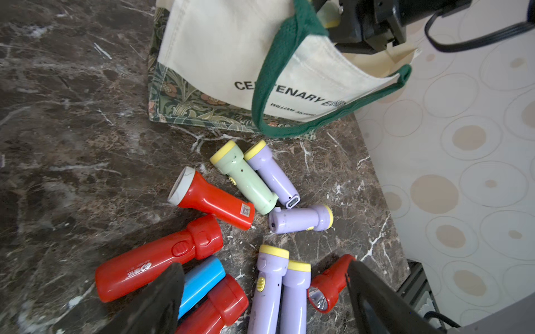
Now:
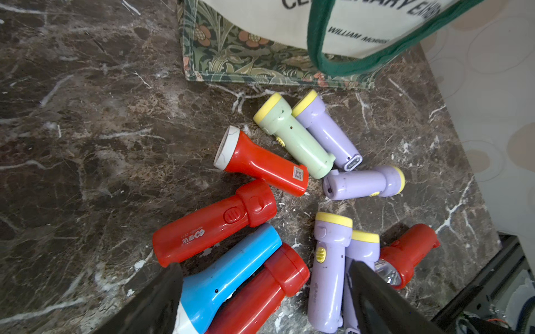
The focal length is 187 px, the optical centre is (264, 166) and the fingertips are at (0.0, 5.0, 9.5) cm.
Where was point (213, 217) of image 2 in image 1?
[161, 250]
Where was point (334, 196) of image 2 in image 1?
[276, 230]
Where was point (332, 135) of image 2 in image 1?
[277, 178]
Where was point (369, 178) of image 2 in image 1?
[306, 215]
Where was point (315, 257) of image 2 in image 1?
[256, 286]
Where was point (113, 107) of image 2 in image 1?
[69, 140]
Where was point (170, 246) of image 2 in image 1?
[114, 280]
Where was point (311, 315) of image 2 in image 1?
out of view
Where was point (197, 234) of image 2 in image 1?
[144, 268]
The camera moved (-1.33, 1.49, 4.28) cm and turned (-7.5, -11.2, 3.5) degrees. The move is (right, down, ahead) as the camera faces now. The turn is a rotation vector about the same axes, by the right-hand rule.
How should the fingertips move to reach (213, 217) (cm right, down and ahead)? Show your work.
Match in image 1: (161, 250)
Lens distortion: small
Corrected for the turn = (161, 250) rotated by (7.5, 11.2, -3.5) degrees = (212, 221)
Parallax in y = 221 - 217 = 4 px, too small to triangulate
Depth ≈ 18.2 cm
Right of the camera ≈ -5.0 cm
Down from the camera ≈ 4.6 cm
From the fingertips = (right, down, depth) - fingertips = (-5.0, 4.6, 18.2) - (0.0, 5.0, 9.5) = (-5.0, -0.4, 8.7) cm
Between the fingers? no
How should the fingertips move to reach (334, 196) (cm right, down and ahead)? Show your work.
Match in image 1: (276, 230)
Lens distortion: small
Corrected for the turn = (276, 230) rotated by (7.5, 11.2, -3.5) degrees = (316, 203)
Parallax in x = 316 - 334 = -18 px
Pixels from centre = 316 - 264 = 52 px
Depth = (focal length × move right - pixels from centre × move ahead) / parallax = (187 × (-1.33) - 52 × 4.28) / (-18) = (-248.71 - 222.56) / (-18) = -471.27 / (-18) = 26.2 cm
Right of the camera ≈ 9.7 cm
Down from the camera ≈ 3.8 cm
From the fingertips = (right, down, depth) - fingertips = (9.7, 3.8, 26.2) - (0.0, 5.0, 9.5) = (9.7, -1.2, 16.7) cm
Between the fingers? no
